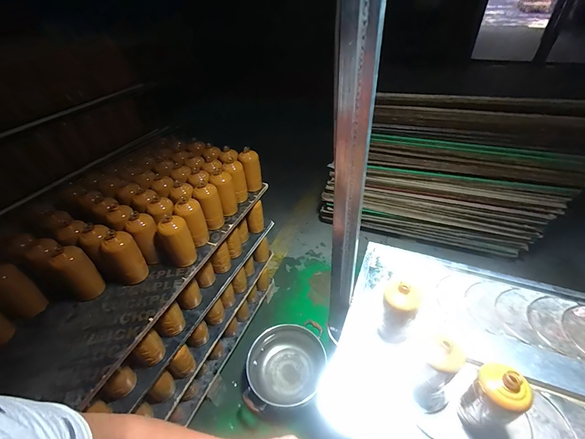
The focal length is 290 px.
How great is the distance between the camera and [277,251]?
6.177ft

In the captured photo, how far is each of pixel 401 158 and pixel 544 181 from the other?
651mm

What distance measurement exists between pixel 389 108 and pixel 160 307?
4.140 feet

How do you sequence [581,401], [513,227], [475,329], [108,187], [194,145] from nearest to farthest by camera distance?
[581,401] → [475,329] → [108,187] → [194,145] → [513,227]

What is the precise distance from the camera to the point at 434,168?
152.1 cm

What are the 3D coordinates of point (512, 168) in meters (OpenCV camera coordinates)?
(1.059, -0.246, 1.376)

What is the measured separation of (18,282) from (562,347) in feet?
4.508

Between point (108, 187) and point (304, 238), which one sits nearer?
point (108, 187)

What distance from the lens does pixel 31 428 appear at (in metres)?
0.202

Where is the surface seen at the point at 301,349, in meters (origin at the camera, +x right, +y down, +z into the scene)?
(0.041, 0.598, 1.312)

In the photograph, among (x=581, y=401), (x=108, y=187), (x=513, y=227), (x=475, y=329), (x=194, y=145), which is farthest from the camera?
(x=513, y=227)

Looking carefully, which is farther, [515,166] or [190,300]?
[515,166]

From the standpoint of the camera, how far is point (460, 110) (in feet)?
4.275

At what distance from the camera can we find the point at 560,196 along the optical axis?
1.358m

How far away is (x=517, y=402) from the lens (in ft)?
1.588

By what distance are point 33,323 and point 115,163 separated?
0.598 meters

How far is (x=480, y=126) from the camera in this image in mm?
1326

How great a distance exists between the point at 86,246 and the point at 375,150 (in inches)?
52.39

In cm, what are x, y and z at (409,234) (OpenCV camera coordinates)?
(74.9, 9.4, 183.2)

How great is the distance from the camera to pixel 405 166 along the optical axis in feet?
5.113

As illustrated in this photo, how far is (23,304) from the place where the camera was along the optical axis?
0.768 metres

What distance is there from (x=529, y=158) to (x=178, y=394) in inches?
69.96

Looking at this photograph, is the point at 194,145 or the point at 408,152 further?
the point at 408,152
